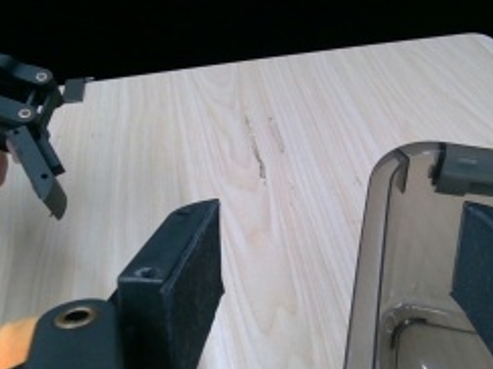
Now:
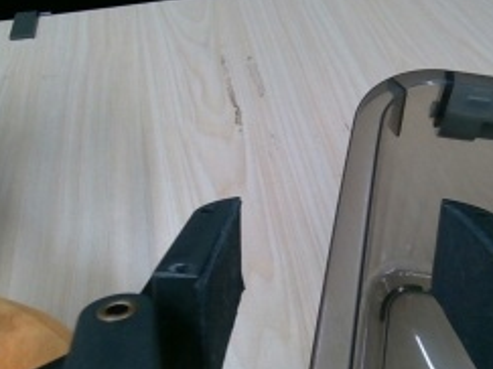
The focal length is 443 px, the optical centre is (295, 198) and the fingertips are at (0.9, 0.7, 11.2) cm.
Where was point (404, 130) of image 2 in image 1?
[408, 188]
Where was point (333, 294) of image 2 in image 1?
[359, 313]
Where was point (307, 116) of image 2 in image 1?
[322, 171]
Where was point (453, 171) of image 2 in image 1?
[450, 219]
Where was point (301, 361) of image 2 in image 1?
out of view
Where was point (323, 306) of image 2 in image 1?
[351, 327]
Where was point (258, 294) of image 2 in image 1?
[285, 326]
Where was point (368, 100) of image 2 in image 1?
[379, 165]
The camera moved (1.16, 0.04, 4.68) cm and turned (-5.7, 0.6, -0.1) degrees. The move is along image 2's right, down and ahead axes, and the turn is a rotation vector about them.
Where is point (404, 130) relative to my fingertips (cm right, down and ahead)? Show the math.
Match in image 1: (408, 188)
Lens distortion: small
Corrected for the turn = (408, 188) rotated by (5.7, -0.6, 0.1) degrees = (404, 144)
Disparity in y = 144 - 130 = 14 px
Pixels from centre = 144 - 198 = -54 px
Depth = (focal length × move down - pixels from centre × move ahead) / disparity = (443 × 0.04 - (-54) × 4.68) / 14 = (17.72 - (-252.72)) / 14 = 270.44 / 14 = 19.3 cm
Right of the camera = (x - centre x) × depth / focal length = (404 - 295) × 19.3 / 443 = 4.7 cm
Down from the camera = (y - centre y) × depth / focal length = (130 - 198) × 19.3 / 443 = -3.0 cm
From the fingertips = (right, down, depth) - fingertips = (4.7, -3.0, 19.3) - (0.9, 0.7, 11.2) = (3.8, -3.7, 8.1) cm
Between the fingers? no
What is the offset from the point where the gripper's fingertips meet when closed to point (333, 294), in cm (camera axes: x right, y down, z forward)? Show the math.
Match in image 1: (359, 313)
Lens distortion: small
Corrected for the turn = (359, 313) rotated by (5.7, -0.6, 0.1) degrees = (353, 267)
Disparity in y = 267 - 294 = -27 px
Pixels from centre = 267 - 198 = 69 px
Depth = (focal length × move down - pixels from centre × move ahead) / disparity = (443 × 0.04 - 69 × 4.68) / (-27) = (17.72 - 322.92) / (-27) = -305.2 / (-27) = 11.3 cm
Right of the camera = (x - centre x) × depth / focal length = (333 - 295) × 11.3 / 443 = 1.0 cm
Down from the camera = (y - centre y) × depth / focal length = (294 - 198) × 11.3 / 443 = 2.4 cm
From the fingertips = (right, down, depth) - fingertips = (1.0, 2.4, 11.3) - (0.9, 0.7, 11.2) = (0.1, 1.7, 0.1) cm
Between the fingers? maybe
